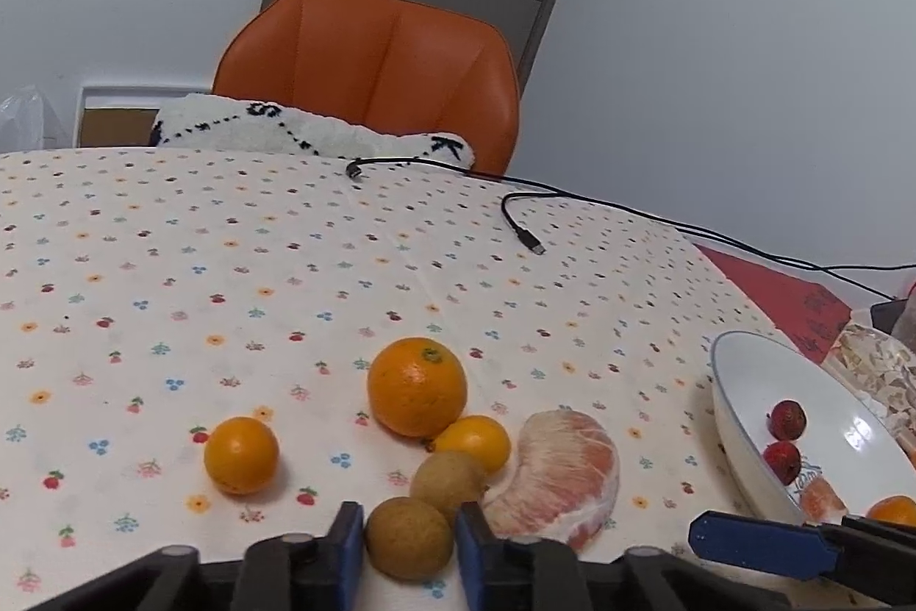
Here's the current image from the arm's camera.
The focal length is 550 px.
### quick check: the peeled pomelo segment near (563, 490) or the brown kiwi near (408, 537) closer to cam?
The brown kiwi

### narrower than 6cm, the orange near (416, 381)? Write 1 for yes and 0 for no.
1

### If I drew a straight line from the brown kiwi near (408, 537) to the peeled pomelo segment near (563, 490), how long would it be?
Roughly 6.6cm

### I want to know how far the orange near (416, 381) is from the camera.
Roughly 19.9cm

